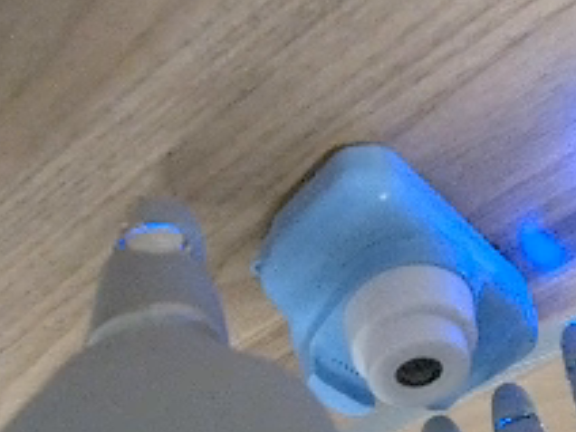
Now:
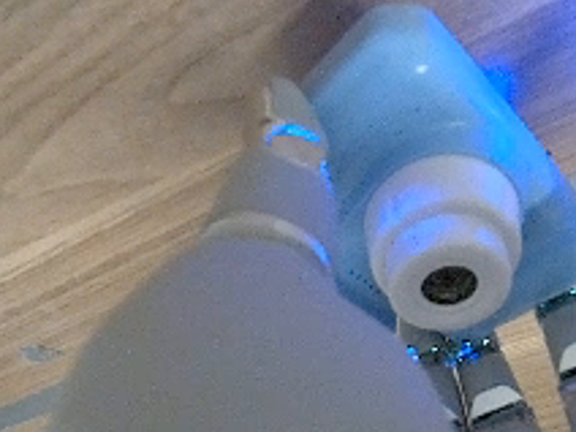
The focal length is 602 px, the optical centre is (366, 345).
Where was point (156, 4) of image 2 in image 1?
[202, 204]
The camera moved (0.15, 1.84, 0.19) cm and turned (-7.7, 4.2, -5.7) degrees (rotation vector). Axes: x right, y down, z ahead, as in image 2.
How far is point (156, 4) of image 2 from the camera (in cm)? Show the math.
Same point in image 1: (202, 204)
Lens distortion: small, but non-square pixels can throw off triangulation
Estimated depth ≈ 15.8 cm
